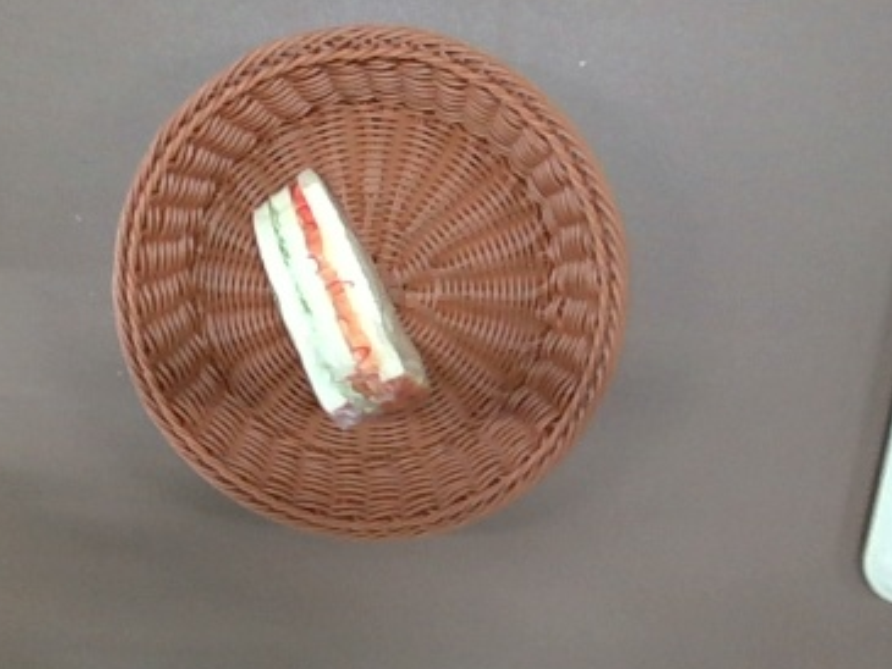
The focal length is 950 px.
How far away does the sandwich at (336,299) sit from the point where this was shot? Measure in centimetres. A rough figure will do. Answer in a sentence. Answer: The sandwich at (336,299) has a depth from the camera of 50 cm.
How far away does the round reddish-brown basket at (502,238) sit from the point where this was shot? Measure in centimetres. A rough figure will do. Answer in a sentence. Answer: The round reddish-brown basket at (502,238) has a depth from the camera of 57 cm.
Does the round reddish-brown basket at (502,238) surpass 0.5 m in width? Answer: nope
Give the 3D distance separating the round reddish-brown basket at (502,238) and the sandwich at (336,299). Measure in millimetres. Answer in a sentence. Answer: As the crow flies, the round reddish-brown basket at (502,238) to the sandwich at (336,299) is 129 mm.
